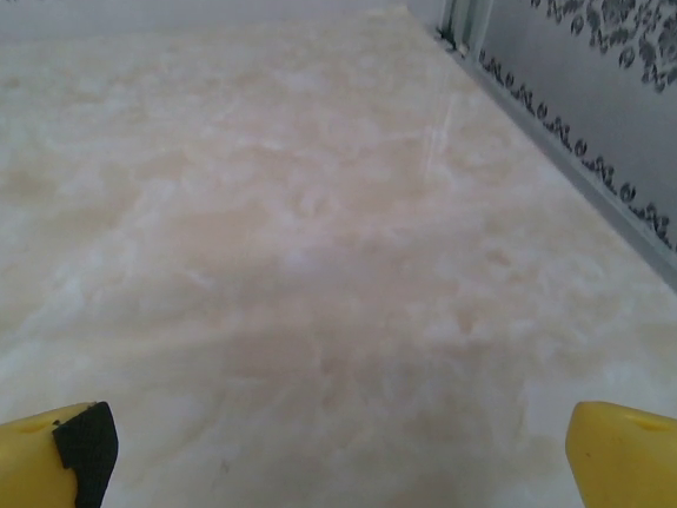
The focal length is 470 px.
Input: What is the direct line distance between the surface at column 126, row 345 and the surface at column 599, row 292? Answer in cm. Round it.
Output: approx 24cm
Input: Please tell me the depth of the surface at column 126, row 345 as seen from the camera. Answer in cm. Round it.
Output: Its depth is about 21cm.
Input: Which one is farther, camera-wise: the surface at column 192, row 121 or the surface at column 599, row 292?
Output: The surface at column 192, row 121 is the farther one.
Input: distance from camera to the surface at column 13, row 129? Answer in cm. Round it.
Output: Somewhere near 32cm.
